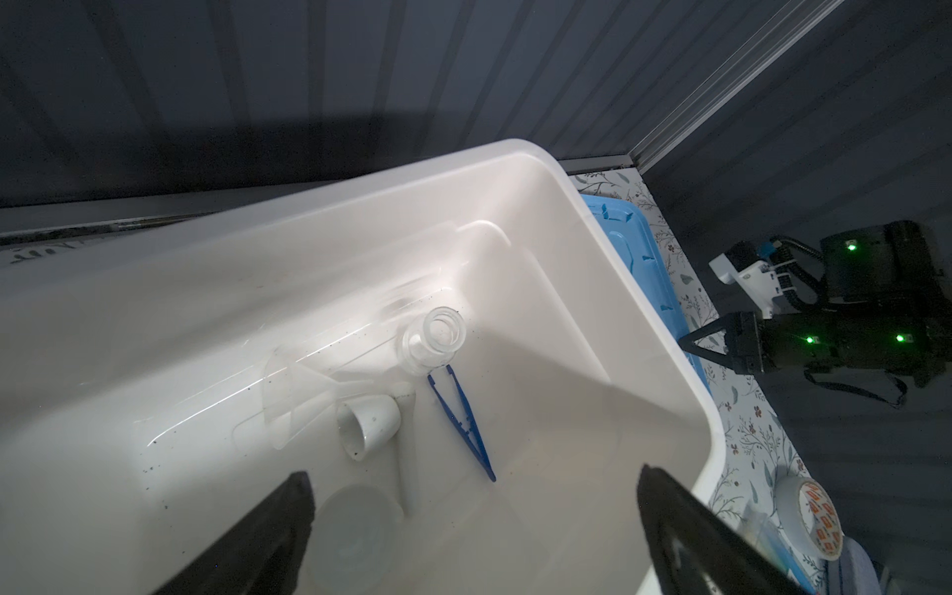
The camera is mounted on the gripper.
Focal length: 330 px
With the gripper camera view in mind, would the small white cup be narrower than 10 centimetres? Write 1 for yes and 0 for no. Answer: 1
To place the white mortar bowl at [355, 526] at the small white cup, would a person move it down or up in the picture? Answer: up
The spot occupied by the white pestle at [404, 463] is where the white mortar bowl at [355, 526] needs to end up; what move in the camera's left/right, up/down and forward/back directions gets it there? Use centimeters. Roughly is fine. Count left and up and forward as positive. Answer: (-3, 3, 3)
